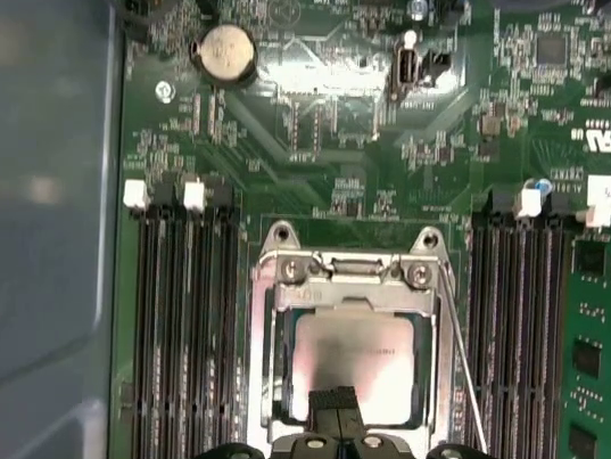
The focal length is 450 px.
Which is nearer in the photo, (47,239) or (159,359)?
(47,239)

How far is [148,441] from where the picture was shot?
0.169 metres

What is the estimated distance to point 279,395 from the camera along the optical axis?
0.168m

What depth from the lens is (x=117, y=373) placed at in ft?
0.553

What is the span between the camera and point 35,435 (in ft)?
0.423

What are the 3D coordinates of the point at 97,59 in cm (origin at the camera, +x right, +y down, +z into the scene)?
(-7.2, -5.9, 15.5)

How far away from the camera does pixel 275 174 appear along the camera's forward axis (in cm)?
17.0

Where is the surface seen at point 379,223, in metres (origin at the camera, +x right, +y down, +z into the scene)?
(0.028, -0.002, 0.170)

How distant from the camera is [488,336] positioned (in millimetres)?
167

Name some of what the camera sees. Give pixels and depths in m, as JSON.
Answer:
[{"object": "green motherboard", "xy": [321, 119], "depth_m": 0.170}, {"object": "cpu cover", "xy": [264, 370], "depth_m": 0.168}]

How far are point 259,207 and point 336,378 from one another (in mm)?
68

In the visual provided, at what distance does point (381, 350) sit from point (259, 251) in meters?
0.057

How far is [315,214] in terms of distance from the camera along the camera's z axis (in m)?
0.170

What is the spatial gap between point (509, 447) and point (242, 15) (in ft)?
0.626

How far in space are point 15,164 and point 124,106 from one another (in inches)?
2.53

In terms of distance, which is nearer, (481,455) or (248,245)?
(481,455)

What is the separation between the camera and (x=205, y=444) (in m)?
0.168

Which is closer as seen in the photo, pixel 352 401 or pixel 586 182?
pixel 352 401
